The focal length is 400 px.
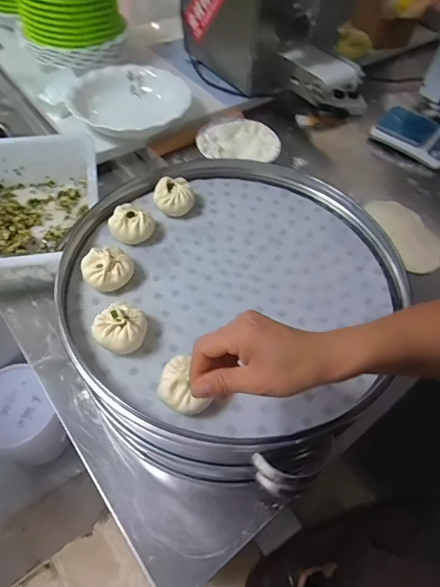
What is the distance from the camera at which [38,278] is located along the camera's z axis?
28.36 inches

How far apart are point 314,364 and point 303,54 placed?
94.3 centimetres

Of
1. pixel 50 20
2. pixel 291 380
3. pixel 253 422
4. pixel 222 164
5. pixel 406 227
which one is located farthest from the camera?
pixel 50 20

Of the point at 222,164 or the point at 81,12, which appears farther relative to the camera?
the point at 81,12

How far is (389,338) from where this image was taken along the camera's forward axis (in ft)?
1.112

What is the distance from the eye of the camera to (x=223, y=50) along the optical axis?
1.023 m

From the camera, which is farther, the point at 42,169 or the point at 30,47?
the point at 30,47

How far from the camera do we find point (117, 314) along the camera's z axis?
489 mm

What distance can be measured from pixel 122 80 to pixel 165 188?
583mm

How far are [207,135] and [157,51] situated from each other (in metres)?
0.457

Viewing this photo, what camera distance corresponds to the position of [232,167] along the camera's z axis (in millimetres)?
715

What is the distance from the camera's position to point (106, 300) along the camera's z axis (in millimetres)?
559

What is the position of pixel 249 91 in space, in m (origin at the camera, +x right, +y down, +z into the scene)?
(0.081, -0.563, 1.104)

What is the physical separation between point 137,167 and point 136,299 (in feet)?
1.558

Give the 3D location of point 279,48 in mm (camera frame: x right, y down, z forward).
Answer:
(149, -607, 984)

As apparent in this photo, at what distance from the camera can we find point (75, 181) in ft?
3.024

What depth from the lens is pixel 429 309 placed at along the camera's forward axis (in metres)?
0.366

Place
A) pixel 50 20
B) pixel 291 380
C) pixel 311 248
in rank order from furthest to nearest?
pixel 50 20
pixel 311 248
pixel 291 380

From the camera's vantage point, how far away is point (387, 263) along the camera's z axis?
1.994ft

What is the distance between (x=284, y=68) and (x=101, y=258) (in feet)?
2.540

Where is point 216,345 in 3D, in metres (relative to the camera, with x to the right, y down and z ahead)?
(-0.003, 0.043, 0.329)

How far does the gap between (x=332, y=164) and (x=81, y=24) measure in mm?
761

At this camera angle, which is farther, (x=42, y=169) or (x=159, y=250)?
(x=42, y=169)
